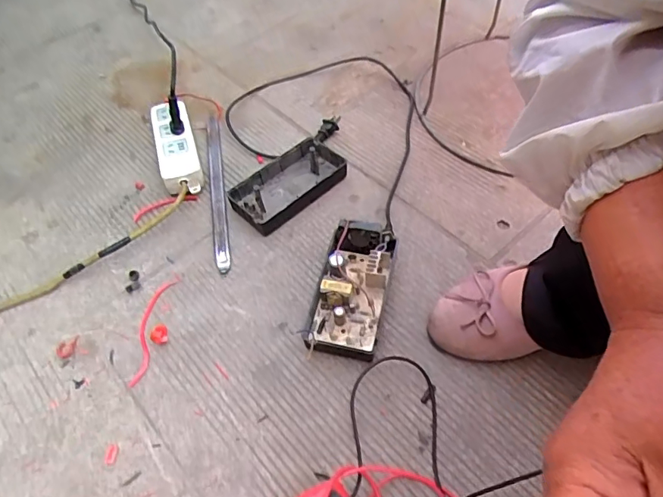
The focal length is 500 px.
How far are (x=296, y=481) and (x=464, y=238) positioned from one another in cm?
33.5

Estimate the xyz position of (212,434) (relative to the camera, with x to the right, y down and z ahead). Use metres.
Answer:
(-0.118, 0.185, 0.496)

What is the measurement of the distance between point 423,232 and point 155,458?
38.6 centimetres

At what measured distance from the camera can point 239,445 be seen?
1.600ft

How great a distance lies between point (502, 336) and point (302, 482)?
0.785ft

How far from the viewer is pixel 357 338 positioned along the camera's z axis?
53.1 centimetres

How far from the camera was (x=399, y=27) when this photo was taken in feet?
2.90

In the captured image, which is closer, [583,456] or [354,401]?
[583,456]

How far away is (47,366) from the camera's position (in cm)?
55.0

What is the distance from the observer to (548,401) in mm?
502

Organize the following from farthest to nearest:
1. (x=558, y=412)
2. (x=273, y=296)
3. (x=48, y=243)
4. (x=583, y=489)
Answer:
(x=48, y=243), (x=273, y=296), (x=558, y=412), (x=583, y=489)

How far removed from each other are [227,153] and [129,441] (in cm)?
40.3

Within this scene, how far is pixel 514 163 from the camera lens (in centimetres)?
28.2

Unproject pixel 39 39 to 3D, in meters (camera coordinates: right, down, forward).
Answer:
(-0.555, -0.398, 0.948)

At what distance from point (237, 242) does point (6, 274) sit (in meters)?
0.29

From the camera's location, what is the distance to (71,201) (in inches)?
27.03

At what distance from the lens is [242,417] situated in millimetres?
504

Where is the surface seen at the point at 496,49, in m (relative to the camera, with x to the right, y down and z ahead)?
(0.276, -0.332, 0.833)

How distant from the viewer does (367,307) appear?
21.67 inches

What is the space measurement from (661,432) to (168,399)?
1.486 ft

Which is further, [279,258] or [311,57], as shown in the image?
[311,57]

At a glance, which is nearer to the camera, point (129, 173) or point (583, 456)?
point (583, 456)

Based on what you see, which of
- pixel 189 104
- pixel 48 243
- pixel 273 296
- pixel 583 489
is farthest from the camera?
pixel 189 104
